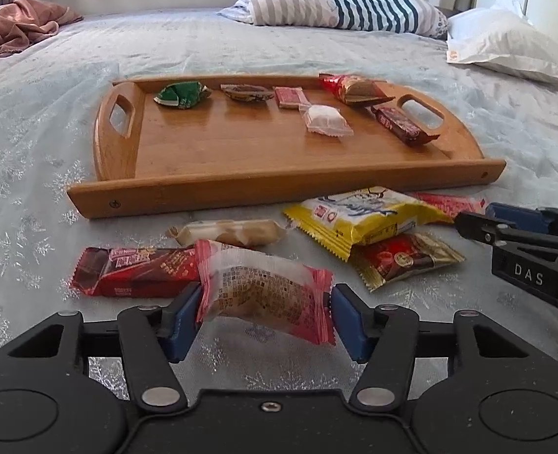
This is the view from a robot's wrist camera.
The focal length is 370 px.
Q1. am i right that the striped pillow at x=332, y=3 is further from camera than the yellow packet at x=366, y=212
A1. yes

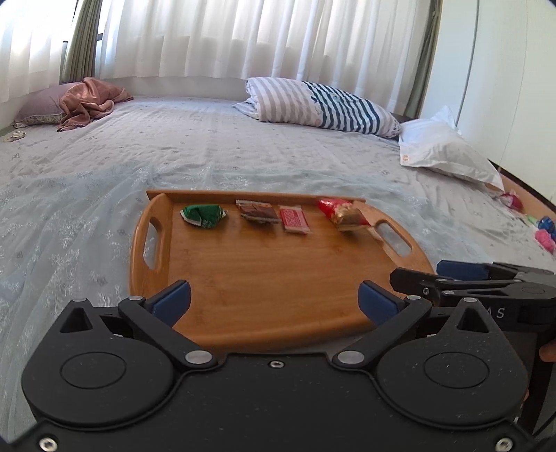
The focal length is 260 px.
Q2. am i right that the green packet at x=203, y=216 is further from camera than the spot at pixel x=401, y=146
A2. no

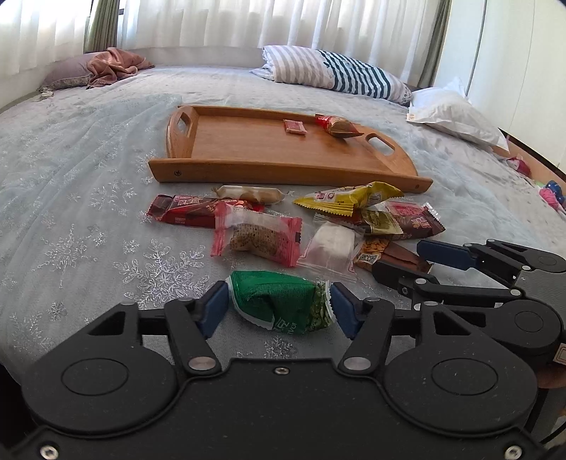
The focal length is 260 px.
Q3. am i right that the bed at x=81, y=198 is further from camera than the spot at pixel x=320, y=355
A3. yes

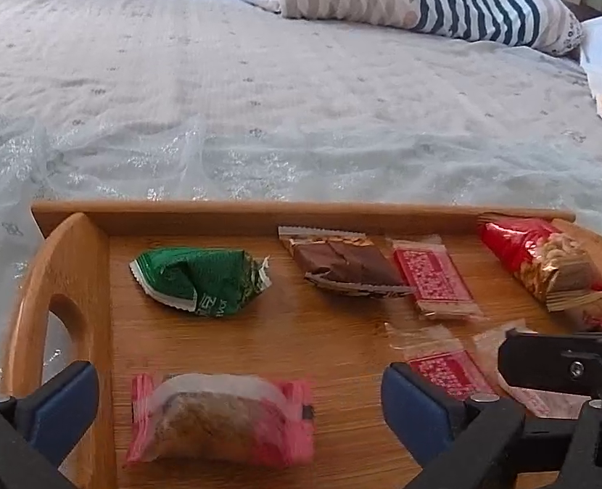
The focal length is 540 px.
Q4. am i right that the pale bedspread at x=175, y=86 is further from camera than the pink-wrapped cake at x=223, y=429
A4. yes

